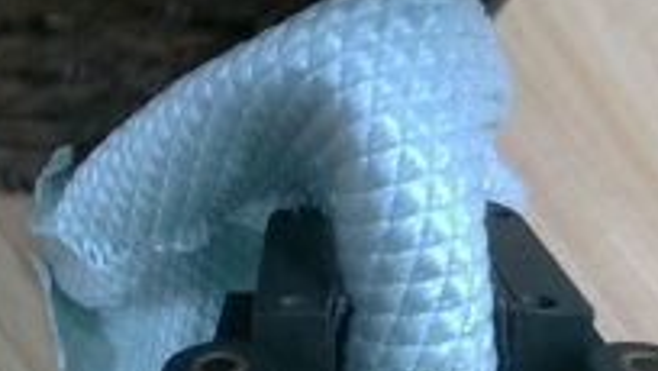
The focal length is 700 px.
Q: Guess how far the point at <179, 79> is from the lens. A rough figure will do.
A: 8 centimetres
Q: farther from camera: the point at <111, 353> or the point at <588, 224>?
A: the point at <588, 224>
Q: Tell me: the point at <533, 201> or the point at <291, 353>, which is nearer the camera?
A: the point at <291, 353>
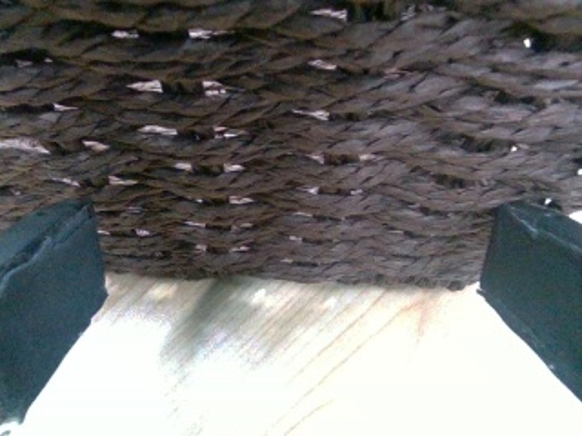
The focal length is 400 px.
Q: Guess how far the point at <557, 295> is from the lens. A rough figure will do.
A: 7 centimetres
Q: farther from camera: the woven wall at <264, 137> or the point at <324, 366>?
A: the point at <324, 366>
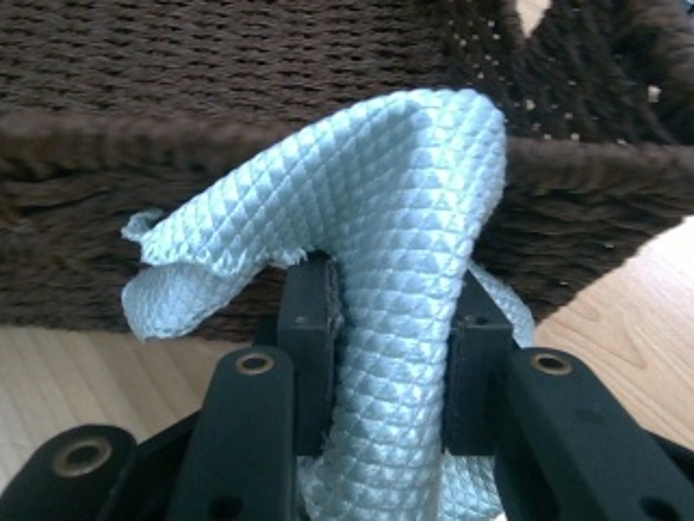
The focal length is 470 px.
Q: Guess how far the pale blue cloth at <404, 218> is from the lens. A rough figure will do.
A: 8 centimetres
Q: farther from camera: the point at <63, 446> or the point at <467, 87>?
A: the point at <467, 87>
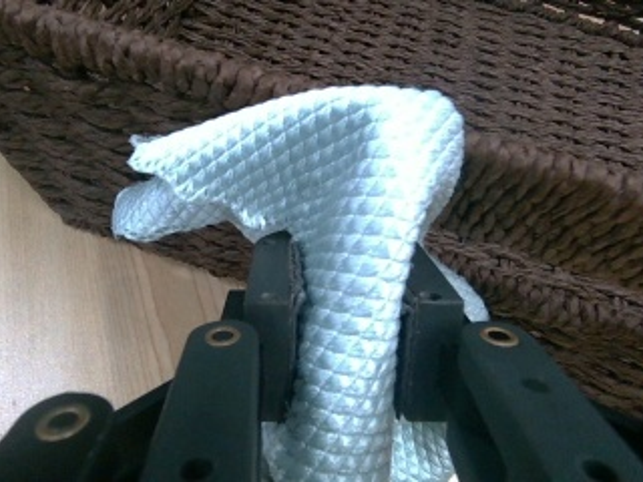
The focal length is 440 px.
Q: Guess how far the point at <83, 366> is from the lens. A rough figure will do.
A: 17 centimetres
Q: farther from camera: the point at <394, 119> or the point at <47, 165>?
A: the point at <47, 165>
